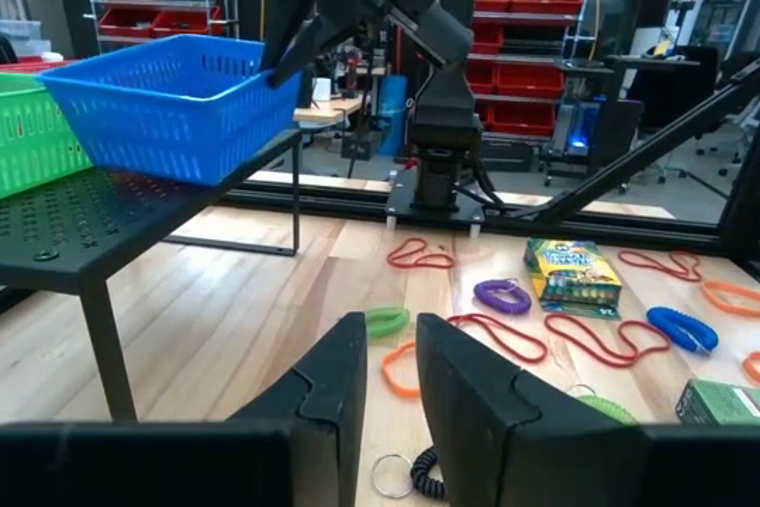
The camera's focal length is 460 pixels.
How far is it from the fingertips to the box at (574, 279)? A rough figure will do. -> about 38 centimetres
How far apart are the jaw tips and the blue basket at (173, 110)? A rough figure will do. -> about 19 centimetres
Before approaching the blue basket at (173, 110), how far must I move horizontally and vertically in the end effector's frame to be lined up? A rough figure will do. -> left by 10 centimetres and up by 5 centimetres
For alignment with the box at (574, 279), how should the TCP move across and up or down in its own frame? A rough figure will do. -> right by 20 centimetres and down by 11 centimetres
